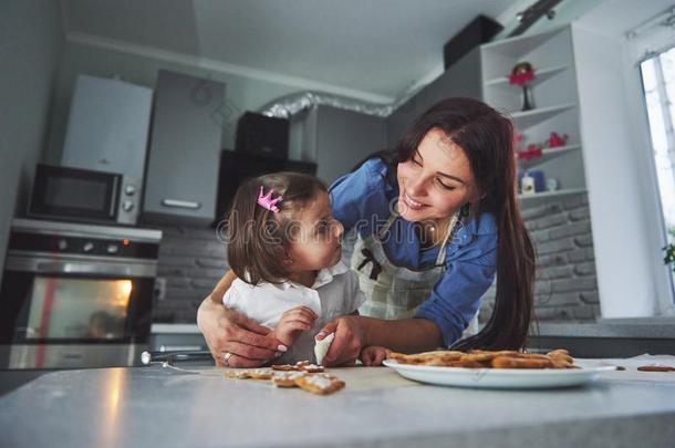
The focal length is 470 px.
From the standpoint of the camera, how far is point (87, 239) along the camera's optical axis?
2.09 m

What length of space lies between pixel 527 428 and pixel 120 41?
10.7 ft

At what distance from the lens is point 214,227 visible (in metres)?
2.77

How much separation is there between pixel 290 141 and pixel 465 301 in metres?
2.33

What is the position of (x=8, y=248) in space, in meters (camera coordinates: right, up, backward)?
(-1.38, -0.10, -1.95)

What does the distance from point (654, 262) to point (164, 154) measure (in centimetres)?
240

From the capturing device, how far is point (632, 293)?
1.92m

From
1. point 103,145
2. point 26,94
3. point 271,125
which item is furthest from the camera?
point 271,125

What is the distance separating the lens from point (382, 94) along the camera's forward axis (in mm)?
3430

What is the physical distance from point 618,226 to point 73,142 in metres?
2.61

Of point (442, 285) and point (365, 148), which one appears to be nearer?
point (442, 285)

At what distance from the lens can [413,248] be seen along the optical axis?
1029 millimetres

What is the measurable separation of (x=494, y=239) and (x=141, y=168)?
2.06 metres

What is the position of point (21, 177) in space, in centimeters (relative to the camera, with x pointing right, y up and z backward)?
(-140, 21, -208)

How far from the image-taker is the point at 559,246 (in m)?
2.08

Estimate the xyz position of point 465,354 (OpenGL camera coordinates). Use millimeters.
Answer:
(125, -128, -458)

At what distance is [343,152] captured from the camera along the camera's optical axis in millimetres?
2881

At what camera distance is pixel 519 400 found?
323 mm

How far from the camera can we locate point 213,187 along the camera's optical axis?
2.57 metres

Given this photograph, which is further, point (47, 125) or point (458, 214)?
point (47, 125)

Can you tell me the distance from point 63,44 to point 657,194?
10.6ft

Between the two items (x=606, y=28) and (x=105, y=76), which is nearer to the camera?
(x=606, y=28)

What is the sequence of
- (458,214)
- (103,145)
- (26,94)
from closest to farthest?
(458,214) < (26,94) < (103,145)
